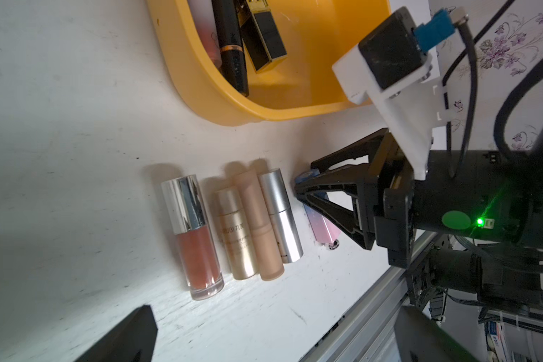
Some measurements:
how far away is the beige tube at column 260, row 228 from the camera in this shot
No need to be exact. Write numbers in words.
nineteen centimetres
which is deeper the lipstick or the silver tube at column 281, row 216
the lipstick
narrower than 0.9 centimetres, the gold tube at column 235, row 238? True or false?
false
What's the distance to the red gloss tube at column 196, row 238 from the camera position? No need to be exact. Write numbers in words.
fifteen centimetres
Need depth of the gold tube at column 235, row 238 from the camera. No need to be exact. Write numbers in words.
eighteen centimetres
